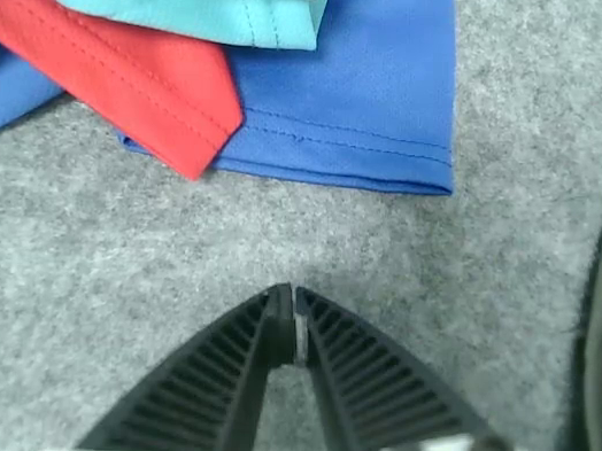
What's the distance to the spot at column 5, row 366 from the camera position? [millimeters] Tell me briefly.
Close to 140 mm.
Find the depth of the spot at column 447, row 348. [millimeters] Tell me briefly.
Estimated at 162 mm.
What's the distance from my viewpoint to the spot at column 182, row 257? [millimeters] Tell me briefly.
It's 154 mm away.
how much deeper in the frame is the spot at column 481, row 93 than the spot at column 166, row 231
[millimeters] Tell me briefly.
Roughly 30 mm farther from the camera.
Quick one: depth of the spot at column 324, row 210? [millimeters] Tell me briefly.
Depth: 165 mm.
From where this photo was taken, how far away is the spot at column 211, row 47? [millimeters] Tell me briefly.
Roughly 146 mm from the viewpoint.
